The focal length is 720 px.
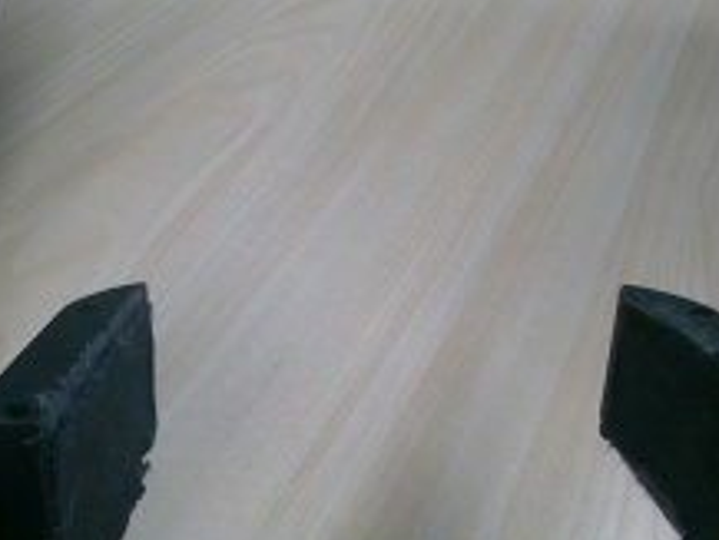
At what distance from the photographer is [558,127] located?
259 mm

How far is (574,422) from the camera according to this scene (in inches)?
7.02

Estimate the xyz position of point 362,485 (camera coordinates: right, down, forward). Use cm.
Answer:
(0.1, 4.9, 16.3)

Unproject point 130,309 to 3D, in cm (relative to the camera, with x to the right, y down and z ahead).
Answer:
(-2.9, 0.5, 9.0)

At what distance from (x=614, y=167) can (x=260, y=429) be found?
151 millimetres

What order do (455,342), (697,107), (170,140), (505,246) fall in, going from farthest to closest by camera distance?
(697,107) → (170,140) → (505,246) → (455,342)

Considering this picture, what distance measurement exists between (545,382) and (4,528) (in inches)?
5.69

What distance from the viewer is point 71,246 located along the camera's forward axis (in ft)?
0.664

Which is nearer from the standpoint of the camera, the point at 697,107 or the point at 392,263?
the point at 392,263

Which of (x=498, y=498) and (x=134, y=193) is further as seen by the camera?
(x=134, y=193)

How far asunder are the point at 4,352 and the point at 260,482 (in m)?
0.074

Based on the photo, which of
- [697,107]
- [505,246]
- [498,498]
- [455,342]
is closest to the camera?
[498,498]

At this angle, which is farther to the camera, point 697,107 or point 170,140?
point 697,107

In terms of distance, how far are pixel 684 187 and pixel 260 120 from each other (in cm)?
14.3

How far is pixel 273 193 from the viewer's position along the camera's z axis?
0.224m

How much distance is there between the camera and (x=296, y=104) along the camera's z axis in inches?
10.09

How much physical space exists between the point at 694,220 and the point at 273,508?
0.525 feet

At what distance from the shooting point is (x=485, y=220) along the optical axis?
22.4 cm

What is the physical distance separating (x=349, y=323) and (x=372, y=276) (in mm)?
18

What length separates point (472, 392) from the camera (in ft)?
0.596

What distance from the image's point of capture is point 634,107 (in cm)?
27.1

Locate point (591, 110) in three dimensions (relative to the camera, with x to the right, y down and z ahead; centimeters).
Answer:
(8.4, -5.7, 26.6)

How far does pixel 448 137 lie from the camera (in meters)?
0.250
